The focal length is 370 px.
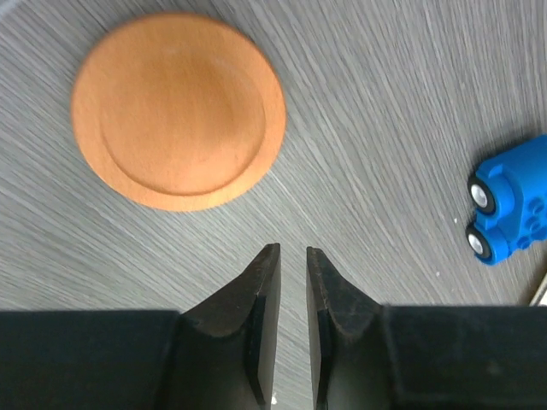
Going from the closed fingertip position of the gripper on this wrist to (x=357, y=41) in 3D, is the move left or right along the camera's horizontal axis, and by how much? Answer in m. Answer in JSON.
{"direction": "right", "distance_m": 0.032}

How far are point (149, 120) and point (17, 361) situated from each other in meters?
0.140

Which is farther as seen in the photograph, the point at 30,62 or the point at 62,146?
the point at 62,146

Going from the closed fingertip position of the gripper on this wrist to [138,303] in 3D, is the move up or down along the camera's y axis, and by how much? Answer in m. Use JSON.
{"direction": "down", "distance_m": 0.040}

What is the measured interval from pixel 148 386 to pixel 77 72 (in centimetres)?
15.0

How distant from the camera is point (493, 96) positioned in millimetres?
206

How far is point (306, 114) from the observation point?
7.23 inches

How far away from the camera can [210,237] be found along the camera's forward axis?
21.2 cm

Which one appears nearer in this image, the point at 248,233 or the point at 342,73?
the point at 342,73

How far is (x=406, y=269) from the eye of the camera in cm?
27.8

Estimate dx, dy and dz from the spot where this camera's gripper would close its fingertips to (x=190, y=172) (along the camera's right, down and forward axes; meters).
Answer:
(-0.046, -0.034, 0.028)

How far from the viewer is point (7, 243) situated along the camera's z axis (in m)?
0.182

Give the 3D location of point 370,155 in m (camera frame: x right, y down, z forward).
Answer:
(0.056, -0.029, 0.208)

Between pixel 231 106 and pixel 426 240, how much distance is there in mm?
180

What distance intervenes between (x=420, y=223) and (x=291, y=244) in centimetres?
9.5

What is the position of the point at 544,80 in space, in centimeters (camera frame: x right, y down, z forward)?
(16.3, -7.5, 20.9)

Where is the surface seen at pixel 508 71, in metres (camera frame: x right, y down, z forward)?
(0.133, -0.076, 0.199)

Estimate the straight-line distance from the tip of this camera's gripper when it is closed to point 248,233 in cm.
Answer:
7.1

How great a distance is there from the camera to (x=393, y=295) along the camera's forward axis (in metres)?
0.295

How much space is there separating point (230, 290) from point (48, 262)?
0.143 m

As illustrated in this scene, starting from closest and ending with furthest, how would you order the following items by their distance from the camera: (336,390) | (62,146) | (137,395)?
1. (137,395)
2. (336,390)
3. (62,146)

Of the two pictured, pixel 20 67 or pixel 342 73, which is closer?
pixel 20 67

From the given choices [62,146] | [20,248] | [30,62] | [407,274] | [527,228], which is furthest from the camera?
[407,274]

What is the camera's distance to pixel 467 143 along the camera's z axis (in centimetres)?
22.2

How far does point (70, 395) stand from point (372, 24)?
17.8 centimetres

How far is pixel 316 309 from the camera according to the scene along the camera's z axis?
8.1cm

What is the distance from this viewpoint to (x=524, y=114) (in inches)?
8.67
